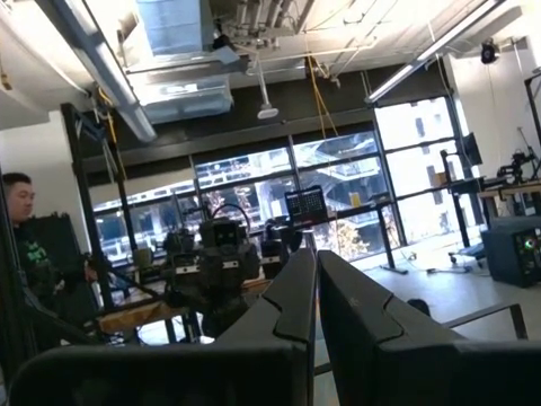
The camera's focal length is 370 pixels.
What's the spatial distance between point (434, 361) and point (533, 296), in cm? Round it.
374 centimetres
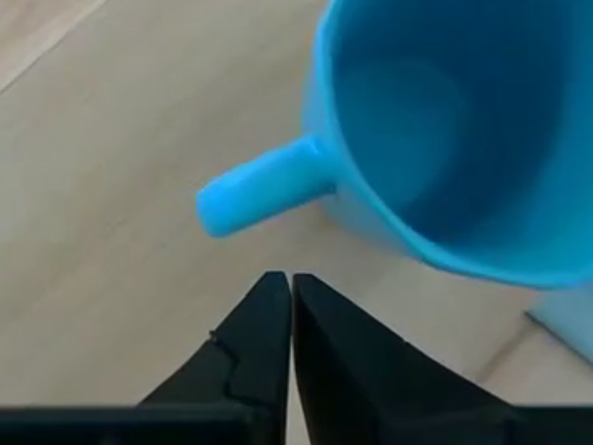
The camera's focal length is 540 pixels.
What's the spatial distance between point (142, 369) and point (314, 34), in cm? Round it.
14 centimetres
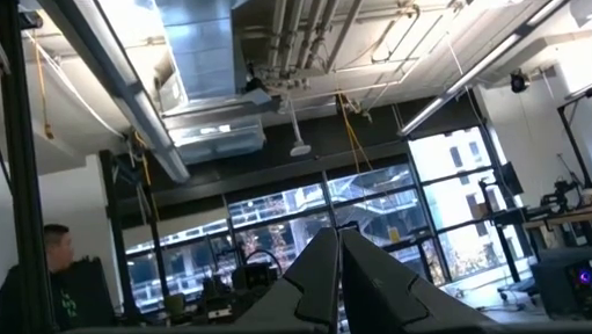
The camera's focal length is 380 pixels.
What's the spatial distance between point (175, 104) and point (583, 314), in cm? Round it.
413 centimetres
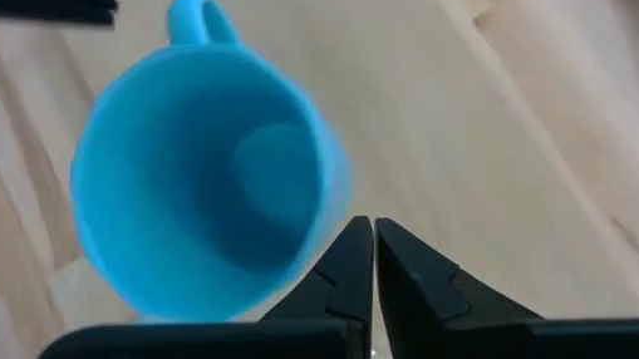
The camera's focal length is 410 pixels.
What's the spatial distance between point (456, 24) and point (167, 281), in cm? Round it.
18 centimetres
